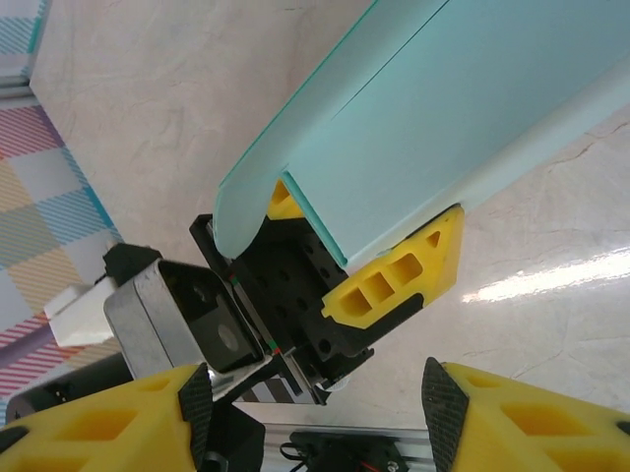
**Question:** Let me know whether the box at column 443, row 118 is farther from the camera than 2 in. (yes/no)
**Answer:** yes

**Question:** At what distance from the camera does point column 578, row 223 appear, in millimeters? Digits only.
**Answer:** 271

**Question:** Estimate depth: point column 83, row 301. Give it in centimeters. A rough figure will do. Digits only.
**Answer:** 13

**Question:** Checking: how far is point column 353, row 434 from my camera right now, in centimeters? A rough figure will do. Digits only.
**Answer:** 52

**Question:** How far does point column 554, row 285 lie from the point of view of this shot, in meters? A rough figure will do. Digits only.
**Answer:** 0.30

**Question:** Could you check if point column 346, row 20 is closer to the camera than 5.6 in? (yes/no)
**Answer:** no

